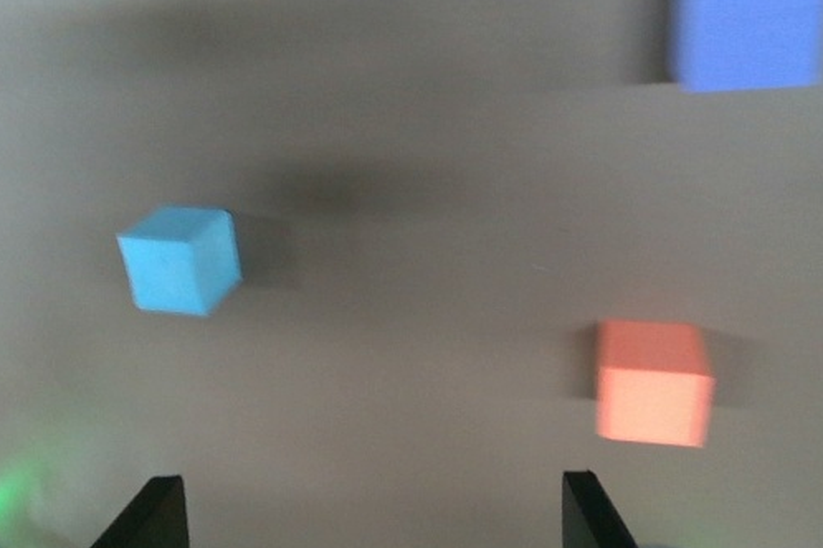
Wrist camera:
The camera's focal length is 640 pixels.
The left/right displacement of the blue block at (x=749, y=17) relative to the tool tip is 17.2 centimetres right.
The blue block at (x=749, y=17) sits 30.6 centimetres from the camera.
